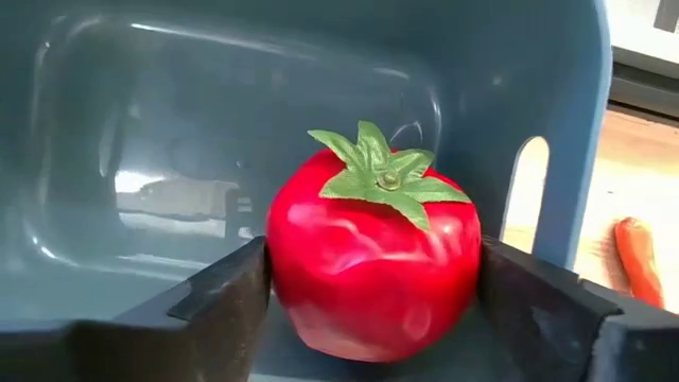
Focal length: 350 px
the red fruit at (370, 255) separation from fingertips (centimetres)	2.3
